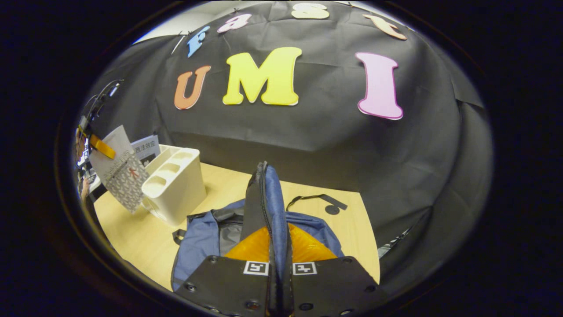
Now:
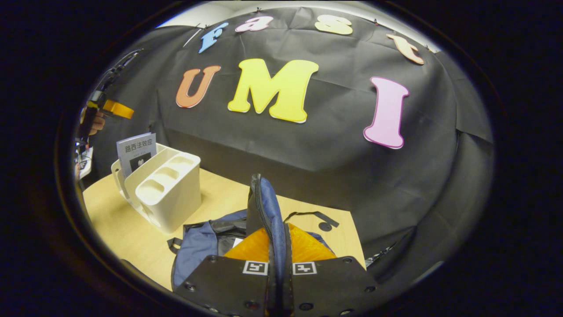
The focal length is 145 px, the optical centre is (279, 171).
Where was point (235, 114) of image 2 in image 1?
[230, 107]
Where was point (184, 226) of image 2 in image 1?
[188, 217]
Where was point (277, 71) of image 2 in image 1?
[263, 61]
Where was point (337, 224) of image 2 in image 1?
[345, 207]
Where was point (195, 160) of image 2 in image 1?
[194, 153]
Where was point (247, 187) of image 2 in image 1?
[248, 176]
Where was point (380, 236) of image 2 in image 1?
[394, 219]
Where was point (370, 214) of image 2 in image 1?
[380, 194]
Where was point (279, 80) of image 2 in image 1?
[266, 68]
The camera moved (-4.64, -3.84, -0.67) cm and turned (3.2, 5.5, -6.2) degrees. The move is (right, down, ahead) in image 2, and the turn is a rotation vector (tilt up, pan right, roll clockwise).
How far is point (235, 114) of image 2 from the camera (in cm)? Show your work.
Same point in image 1: (230, 107)
Lens distortion: too large to triangulate
Estimated depth ≈ 56.5 cm
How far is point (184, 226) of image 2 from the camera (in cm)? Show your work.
Same point in image 1: (188, 217)
Lens distortion: too large to triangulate
Estimated depth ≈ 32.0 cm
